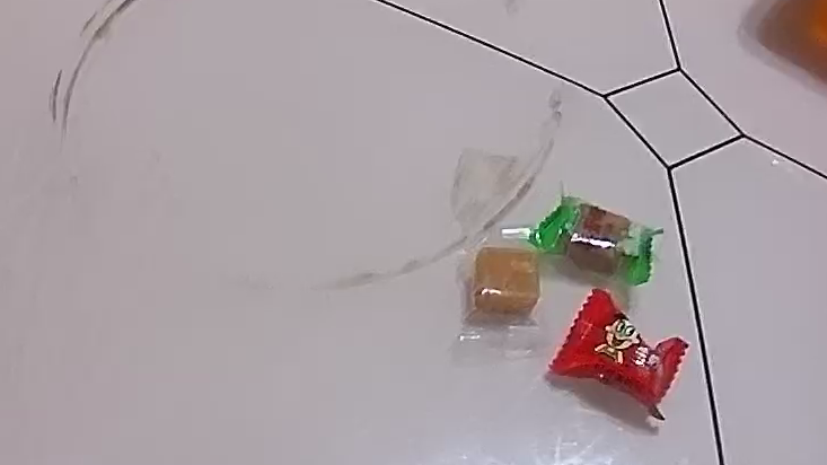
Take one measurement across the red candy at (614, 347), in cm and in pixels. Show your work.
Real size ≈ 3.9 cm
Edge pixels: (568, 329), (677, 373)
Size in the image = sqrt((677 - 568)^2 + (373 - 329)^2) = 118 px
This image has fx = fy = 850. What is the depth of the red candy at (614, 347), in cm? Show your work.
Depth = focal length * real size / size in the image = 850 * 3.9 / 118 = 28.1 cm
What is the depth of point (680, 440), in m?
0.272
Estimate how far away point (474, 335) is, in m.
0.285
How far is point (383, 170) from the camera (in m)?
0.319
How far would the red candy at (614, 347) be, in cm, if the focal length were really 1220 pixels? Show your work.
Depth = focal length * real size / size in the image = 1220 * 3.9 / 118 = 40.3 cm
